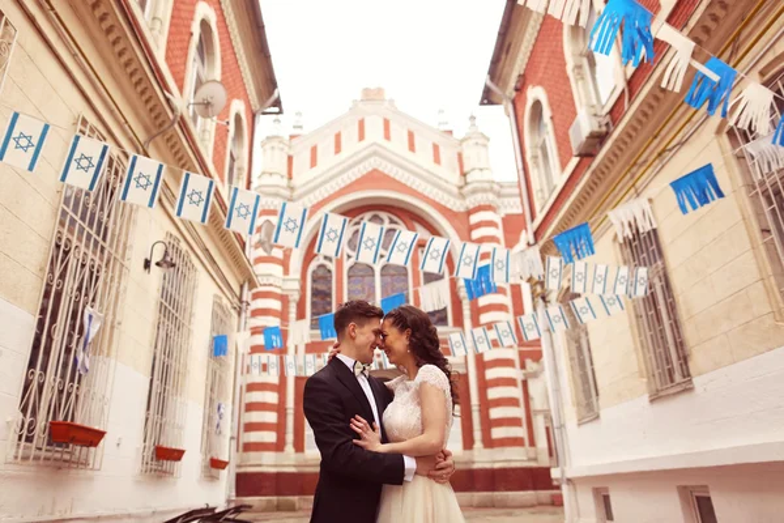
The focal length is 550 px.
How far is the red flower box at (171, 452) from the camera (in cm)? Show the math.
Endpoints: (154, 450), (184, 455)
True size ≈ 40.1 cm
Size in pixels = sqrt((184 - 154)^2 + (455 - 450)^2) = 30 px
Distance = focal length * true size / size in pixels = 550 * 40.1 / 30 = 735.2 cm
